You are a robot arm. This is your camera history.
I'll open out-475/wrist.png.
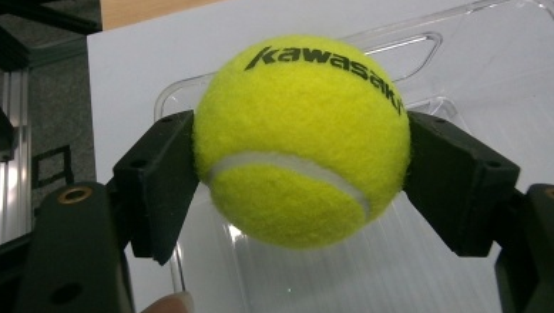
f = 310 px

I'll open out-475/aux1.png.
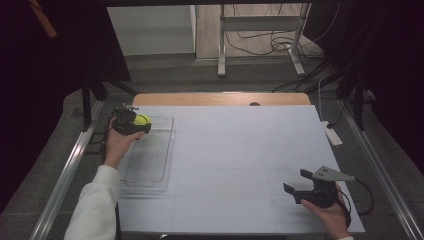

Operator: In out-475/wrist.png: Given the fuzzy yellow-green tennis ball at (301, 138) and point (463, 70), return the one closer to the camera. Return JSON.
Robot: {"answer": "fuzzy yellow-green tennis ball at (301, 138)"}
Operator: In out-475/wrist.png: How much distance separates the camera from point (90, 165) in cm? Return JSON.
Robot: {"answer_cm": 92.5}
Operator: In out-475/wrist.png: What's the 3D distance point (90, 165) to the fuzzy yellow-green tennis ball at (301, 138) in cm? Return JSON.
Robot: {"answer_cm": 101.6}
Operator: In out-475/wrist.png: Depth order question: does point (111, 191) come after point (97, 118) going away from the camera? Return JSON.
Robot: {"answer": false}
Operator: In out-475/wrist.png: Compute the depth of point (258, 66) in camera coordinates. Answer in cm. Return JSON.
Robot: {"answer_cm": 8.9}
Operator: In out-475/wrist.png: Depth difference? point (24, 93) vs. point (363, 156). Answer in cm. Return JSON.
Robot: {"answer_cm": 95.2}
